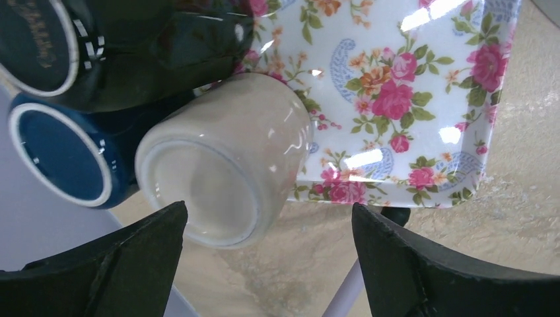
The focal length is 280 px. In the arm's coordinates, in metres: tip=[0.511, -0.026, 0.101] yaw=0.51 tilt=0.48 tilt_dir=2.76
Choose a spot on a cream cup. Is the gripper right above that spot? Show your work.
Cream cup: at (224, 172)
Spot straight below the gripper: (269, 207)
Gap right in the picture ≈ -0.020 m
Gap up in the picture ≈ 0.022 m
Picture right, in the arm's axes = (cos(yaw), sin(yaw)) = (cos(0.51), sin(0.51)) = (0.873, 0.488)
Picture up, in the arm's axes = (-sin(yaw), cos(yaw)) = (-0.488, 0.873)
Move = gap right · picture right + gap up · picture up = -0.020 · (0.873, 0.488) + 0.022 · (-0.488, 0.873) = (-0.028, 0.009) m
New position = tip + move = (0.511, -0.026) + (-0.028, 0.009) = (0.483, -0.017) m
Length of the move = √((-0.028)² + 0.009²) = 0.029 m
Lined up (within 0.02 m)? 0.029 ≥ 0.02, so no
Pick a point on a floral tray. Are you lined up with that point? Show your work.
Floral tray: at (409, 99)
Spot straight below the gripper: (269, 207)
Gap right in the picture ≈ 0.066 m
Gap up in the picture ≈ 0.044 m
Picture right, in the arm's axes = (cos(yaw), sin(yaw)) = (cos(0.51), sin(0.51)) = (0.873, 0.488)
Picture up, in the arm's axes = (-sin(yaw), cos(yaw)) = (-0.488, 0.873)
Move = gap right · picture right + gap up · picture up = 0.066 · (0.873, 0.488) + 0.044 · (-0.488, 0.873) = (0.036, 0.071) m
New position = tip + move = (0.511, -0.026) + (0.036, 0.071) = (0.547, 0.045) m
Length of the move = √(0.036² + 0.071²) = 0.080 m
Lined up (within 0.02 m)? 0.080 ≥ 0.02, so no
